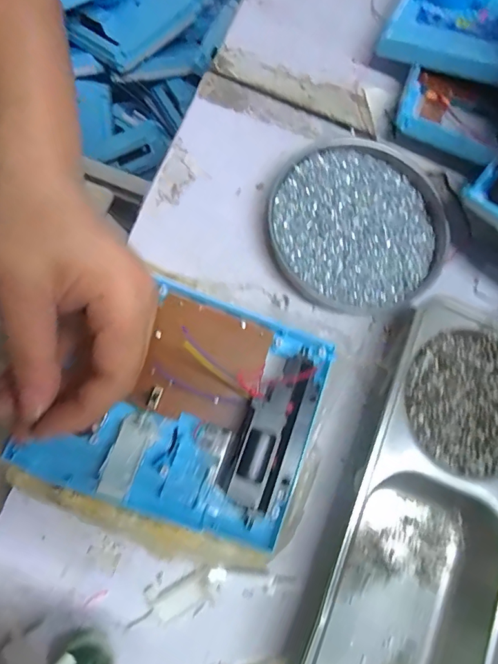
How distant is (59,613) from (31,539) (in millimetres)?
47

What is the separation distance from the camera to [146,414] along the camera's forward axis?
265mm

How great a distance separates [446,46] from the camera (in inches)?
13.35

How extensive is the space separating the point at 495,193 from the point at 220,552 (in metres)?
0.297

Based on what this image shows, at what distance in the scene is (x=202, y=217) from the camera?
34.0cm

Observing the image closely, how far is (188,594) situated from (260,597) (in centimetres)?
4.8

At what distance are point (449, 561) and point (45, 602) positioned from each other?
263 mm

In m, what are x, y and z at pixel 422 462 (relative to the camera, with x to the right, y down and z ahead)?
(0.111, 0.084, 0.281)

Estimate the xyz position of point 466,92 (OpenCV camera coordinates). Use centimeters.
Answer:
(17.3, -19.1, 34.9)

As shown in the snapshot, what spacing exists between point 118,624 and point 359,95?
0.435m

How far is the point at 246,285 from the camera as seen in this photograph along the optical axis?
334mm

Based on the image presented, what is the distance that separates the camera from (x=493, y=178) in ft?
1.006

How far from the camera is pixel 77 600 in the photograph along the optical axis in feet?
0.887

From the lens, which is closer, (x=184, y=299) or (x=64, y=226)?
(x=64, y=226)

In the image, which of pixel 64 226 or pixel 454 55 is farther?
pixel 454 55

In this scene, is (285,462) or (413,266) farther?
(413,266)

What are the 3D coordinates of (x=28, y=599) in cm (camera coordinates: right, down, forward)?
(-13.5, 16.3, 26.7)

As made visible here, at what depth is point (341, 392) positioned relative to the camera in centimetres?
30.8

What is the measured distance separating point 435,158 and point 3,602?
17.41 inches

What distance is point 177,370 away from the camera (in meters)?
0.270

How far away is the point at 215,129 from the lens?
1.165 feet

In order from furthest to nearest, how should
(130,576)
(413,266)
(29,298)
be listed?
1. (413,266)
2. (130,576)
3. (29,298)

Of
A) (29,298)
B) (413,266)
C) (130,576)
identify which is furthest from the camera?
(413,266)
